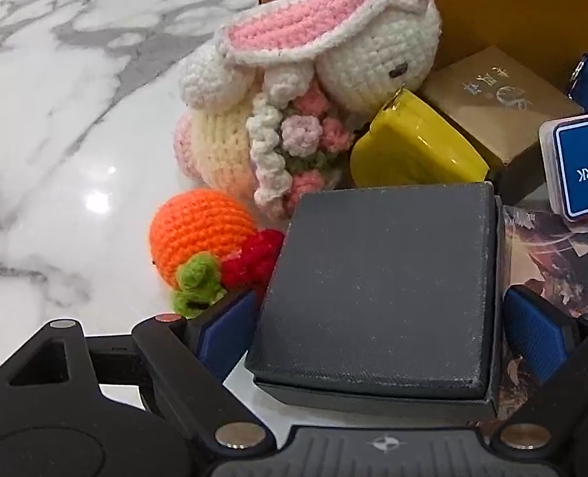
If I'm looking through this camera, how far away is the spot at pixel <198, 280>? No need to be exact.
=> The camera is 14cm from the spot at pixel <198, 280>.
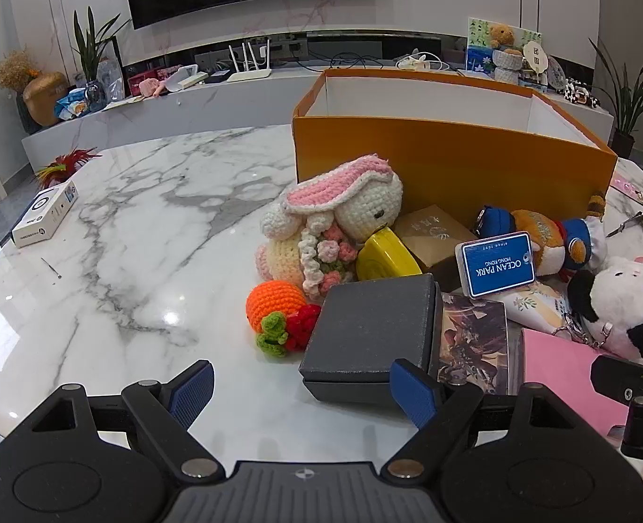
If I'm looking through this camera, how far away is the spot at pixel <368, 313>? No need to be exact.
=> The camera is 17cm from the spot at pixel <368, 313>.
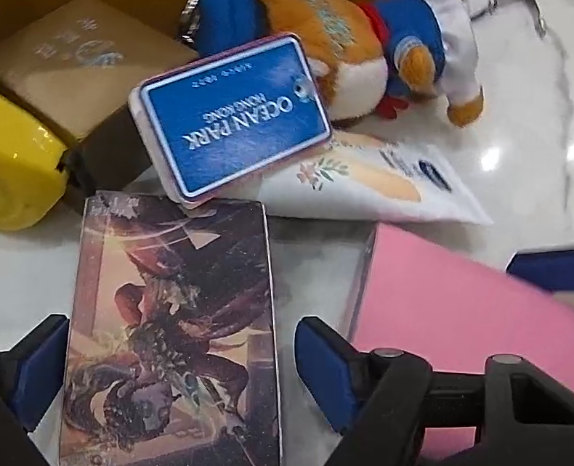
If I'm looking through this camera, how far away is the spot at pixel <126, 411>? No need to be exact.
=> The camera is 10cm from the spot at pixel <126, 411>.
